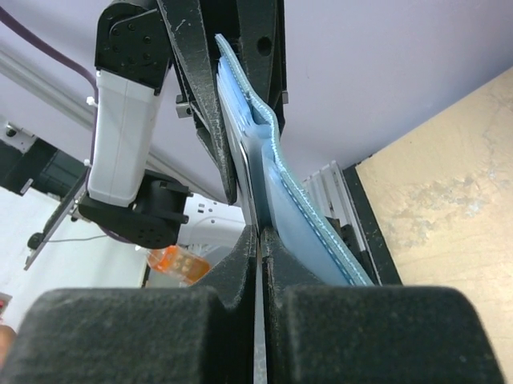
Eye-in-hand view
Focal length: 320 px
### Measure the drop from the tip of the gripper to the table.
The tips are 41 cm up.

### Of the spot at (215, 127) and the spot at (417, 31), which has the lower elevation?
The spot at (417, 31) is lower.

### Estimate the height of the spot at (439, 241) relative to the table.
It's 0 cm up.

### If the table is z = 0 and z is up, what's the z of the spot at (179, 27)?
It's 48 cm up.

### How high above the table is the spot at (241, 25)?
It's 46 cm up.

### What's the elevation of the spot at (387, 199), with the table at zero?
Its height is 0 cm.

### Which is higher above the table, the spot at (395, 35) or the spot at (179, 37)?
The spot at (179, 37) is higher.

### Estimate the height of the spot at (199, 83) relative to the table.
It's 46 cm up.

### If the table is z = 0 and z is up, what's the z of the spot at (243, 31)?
Its height is 46 cm.

